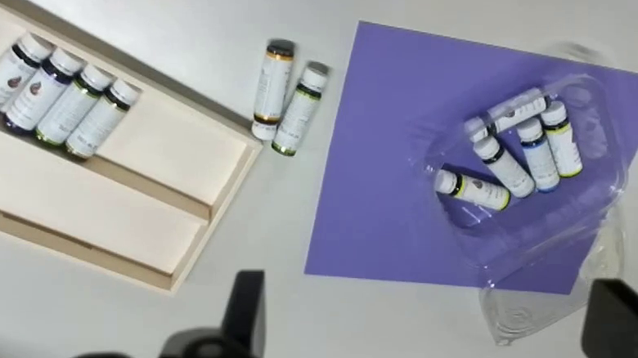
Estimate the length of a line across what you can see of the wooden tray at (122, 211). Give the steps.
Real size ≈ 18.9 cm
Edge pixels: (18, 237), (90, 36)
Size in the image = √((90 − 18)² + (237 − 36)²) = 214 px
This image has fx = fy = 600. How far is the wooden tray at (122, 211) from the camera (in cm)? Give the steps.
Depth = focal length × real size / size in the image = 600 × 18.9 / 214 = 53.0 cm
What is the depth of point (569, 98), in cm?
58.1
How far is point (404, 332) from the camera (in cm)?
70.0
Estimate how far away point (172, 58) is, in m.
0.503
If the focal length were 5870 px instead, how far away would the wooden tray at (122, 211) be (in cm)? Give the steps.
Depth = focal length × real size / size in the image = 5870 × 18.9 / 214 = 518.4 cm
